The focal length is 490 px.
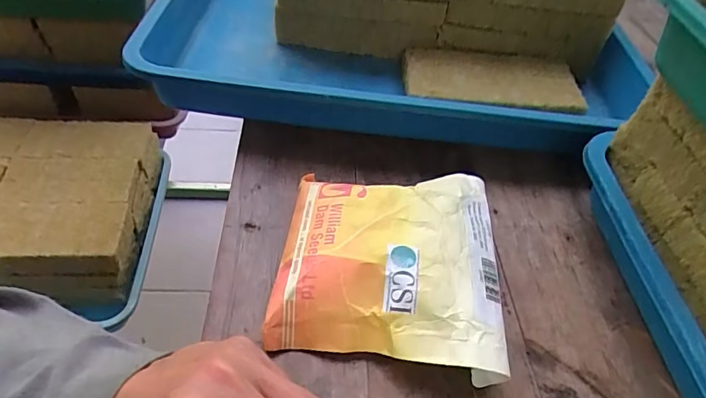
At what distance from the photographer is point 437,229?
27.9cm

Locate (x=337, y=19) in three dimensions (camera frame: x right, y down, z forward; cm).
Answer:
(-1.3, -15.5, 42.5)

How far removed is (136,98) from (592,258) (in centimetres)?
67.1

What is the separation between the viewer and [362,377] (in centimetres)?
25.3

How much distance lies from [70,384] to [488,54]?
38.8 cm

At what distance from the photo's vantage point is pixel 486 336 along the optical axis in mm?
244

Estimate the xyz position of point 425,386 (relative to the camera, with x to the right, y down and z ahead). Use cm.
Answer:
(3.7, 9.6, 25.1)

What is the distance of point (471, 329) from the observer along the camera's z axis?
0.805 feet

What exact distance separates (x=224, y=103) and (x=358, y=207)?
144 millimetres

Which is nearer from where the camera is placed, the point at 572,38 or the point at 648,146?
the point at 648,146

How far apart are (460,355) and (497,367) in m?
0.018

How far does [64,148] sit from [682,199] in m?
0.663

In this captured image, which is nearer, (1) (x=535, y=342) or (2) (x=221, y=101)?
(1) (x=535, y=342)

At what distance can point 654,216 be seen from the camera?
280mm

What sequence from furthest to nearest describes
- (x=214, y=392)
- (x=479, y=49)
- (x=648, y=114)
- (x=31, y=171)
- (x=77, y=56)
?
1. (x=77, y=56)
2. (x=31, y=171)
3. (x=479, y=49)
4. (x=648, y=114)
5. (x=214, y=392)

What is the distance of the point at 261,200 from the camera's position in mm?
332

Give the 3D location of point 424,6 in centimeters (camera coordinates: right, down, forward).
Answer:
(6.1, -16.4, 41.6)

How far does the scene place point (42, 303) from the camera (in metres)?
0.296

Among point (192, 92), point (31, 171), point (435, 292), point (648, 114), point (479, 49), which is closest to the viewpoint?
point (435, 292)

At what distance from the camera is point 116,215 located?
1.854 feet

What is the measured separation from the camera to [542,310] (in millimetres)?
289

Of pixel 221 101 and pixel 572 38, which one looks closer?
pixel 221 101

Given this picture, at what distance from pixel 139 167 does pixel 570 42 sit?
20.55 inches
